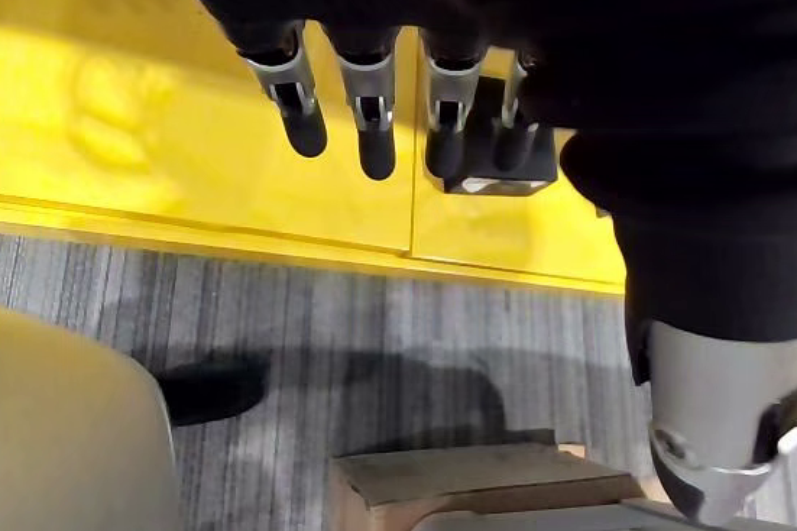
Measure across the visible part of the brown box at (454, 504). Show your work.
Real size ≈ 35.0 cm
Endpoints: (330, 515), (640, 489)
Size in the image = sqrt((640 - 330)^2 + (515 - 489)^2) = 311 px
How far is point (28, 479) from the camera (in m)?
0.085
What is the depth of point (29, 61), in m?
0.297
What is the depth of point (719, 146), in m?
0.063
